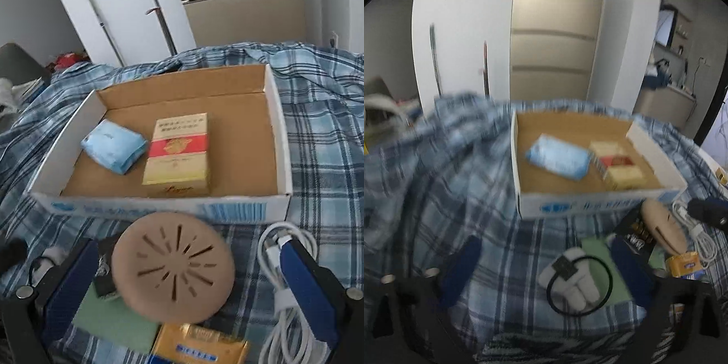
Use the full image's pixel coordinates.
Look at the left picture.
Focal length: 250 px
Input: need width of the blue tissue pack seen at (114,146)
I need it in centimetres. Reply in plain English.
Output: 4.9 centimetres, roughly.
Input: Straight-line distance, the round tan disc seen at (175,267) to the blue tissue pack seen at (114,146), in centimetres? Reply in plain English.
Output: Best guess: 14.9 centimetres.
